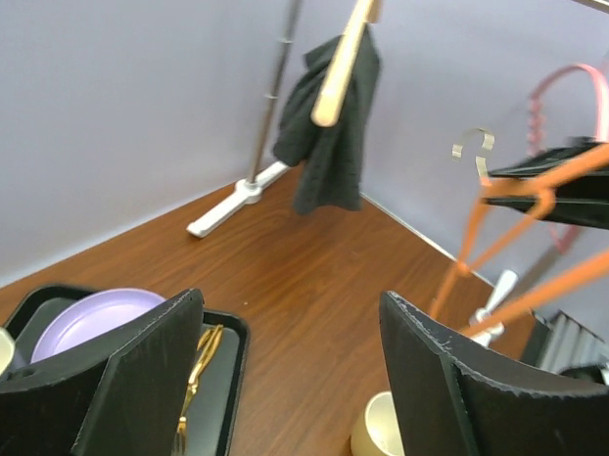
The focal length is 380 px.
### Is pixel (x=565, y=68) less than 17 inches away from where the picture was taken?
No.

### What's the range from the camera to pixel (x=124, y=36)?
20.9 inches.

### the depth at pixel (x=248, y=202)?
33.8 inches.

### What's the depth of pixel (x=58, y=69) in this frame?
19.4 inches.

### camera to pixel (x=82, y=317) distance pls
22.5 inches.

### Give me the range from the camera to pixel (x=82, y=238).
26.7 inches.

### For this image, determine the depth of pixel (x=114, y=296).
23.4 inches.

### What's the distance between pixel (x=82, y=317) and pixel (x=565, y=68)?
34.5 inches.

